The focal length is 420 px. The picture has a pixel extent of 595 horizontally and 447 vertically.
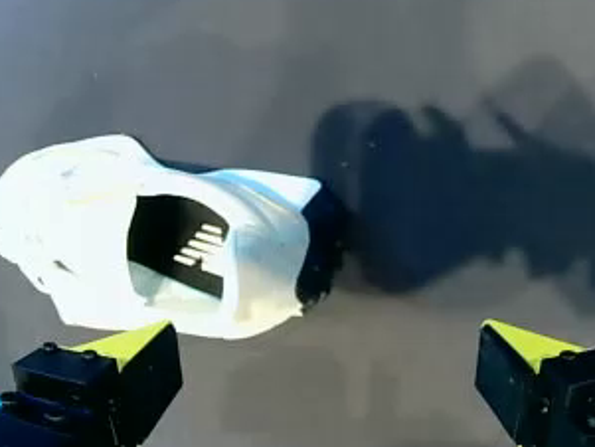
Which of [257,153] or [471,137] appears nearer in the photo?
[471,137]

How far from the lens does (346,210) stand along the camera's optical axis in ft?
0.91

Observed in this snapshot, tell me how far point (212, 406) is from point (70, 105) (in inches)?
11.18

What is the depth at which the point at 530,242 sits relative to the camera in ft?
0.82

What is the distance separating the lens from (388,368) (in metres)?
0.28

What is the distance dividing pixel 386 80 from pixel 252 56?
9.6 cm

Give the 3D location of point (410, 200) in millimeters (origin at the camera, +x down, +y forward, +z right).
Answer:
(-14, 265, 73)

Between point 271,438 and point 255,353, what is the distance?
0.08 m

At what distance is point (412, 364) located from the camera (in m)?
0.28

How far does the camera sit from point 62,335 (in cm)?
35.7

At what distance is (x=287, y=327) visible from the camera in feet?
0.98

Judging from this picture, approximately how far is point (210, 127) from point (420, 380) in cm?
23.7

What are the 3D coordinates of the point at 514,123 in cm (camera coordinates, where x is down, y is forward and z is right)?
(-6.3, 24.2, 14.3)

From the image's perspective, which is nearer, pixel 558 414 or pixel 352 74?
pixel 558 414

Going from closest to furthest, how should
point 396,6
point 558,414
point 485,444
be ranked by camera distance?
1. point 558,414
2. point 396,6
3. point 485,444

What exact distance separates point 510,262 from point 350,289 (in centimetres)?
11.1

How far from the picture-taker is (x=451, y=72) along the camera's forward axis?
248mm

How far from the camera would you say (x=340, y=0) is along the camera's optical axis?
257mm

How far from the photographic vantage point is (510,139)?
0.802 feet

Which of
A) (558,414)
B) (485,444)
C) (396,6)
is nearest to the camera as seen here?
(558,414)

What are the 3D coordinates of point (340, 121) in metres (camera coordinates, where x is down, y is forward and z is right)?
(-0.067, 0.269, 0.028)

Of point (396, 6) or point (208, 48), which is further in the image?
point (208, 48)

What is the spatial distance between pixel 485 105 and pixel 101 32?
0.31 metres
